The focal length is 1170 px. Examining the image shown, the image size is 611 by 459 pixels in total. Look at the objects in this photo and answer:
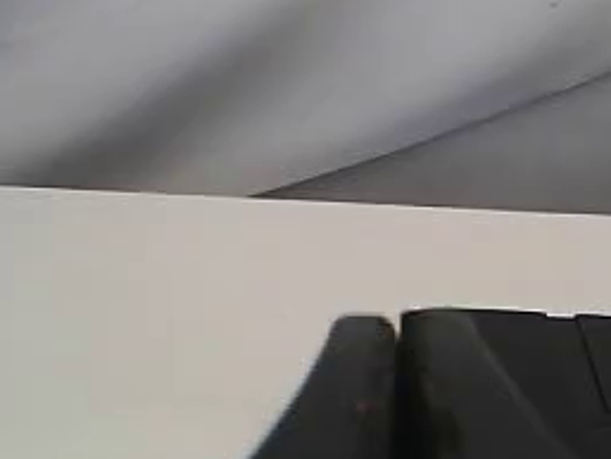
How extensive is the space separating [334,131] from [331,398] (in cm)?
86.9

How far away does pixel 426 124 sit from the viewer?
0.961 meters

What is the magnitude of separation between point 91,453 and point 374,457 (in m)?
0.429

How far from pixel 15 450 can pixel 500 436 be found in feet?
1.447

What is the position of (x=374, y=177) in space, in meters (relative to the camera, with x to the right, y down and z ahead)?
(0.058, -0.044, 0.985)

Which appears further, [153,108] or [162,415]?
[153,108]

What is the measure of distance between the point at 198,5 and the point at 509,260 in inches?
14.57

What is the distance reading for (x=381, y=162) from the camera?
0.981 metres

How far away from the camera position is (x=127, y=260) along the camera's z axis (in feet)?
2.154

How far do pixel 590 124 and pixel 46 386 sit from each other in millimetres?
576

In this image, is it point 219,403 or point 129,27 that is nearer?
point 219,403

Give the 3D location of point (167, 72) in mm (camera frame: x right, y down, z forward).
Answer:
(-110, -126, 937)

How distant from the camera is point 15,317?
1.963ft

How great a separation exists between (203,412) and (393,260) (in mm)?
177

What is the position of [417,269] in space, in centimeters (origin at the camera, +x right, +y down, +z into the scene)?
(6.3, 2.3, 65.7)

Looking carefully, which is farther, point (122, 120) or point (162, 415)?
point (122, 120)

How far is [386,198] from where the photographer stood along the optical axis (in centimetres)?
99.3

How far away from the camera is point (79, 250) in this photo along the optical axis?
2.188ft

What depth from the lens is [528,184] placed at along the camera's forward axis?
992mm

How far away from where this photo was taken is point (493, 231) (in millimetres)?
706

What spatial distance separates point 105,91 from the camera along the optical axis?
94.5 centimetres
